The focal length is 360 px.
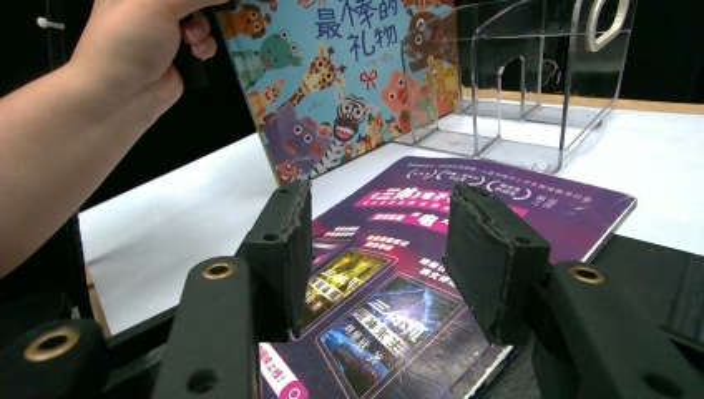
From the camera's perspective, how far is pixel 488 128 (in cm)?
41.0

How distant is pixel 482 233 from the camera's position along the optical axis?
0.09m

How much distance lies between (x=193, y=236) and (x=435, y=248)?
0.853ft

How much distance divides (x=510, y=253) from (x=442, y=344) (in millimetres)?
94

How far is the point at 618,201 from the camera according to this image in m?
0.20

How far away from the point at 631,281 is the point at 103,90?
0.34 metres

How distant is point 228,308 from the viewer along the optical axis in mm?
63

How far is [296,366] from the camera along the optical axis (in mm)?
160

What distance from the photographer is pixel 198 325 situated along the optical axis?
0.06 m

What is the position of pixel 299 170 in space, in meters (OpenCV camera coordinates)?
(-0.056, -0.032, 0.397)

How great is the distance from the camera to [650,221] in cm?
24.6

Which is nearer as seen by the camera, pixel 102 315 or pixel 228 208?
pixel 102 315

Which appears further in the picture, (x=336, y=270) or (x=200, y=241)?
(x=200, y=241)

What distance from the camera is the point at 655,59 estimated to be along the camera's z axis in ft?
4.62

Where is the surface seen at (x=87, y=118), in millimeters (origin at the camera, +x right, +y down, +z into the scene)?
(-187, -57, 253)

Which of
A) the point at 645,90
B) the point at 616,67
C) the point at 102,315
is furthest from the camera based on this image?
the point at 645,90

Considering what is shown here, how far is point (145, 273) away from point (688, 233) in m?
0.42

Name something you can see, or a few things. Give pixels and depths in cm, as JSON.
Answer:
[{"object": "purple magazine", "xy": [424, 233], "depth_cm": 21.7}]
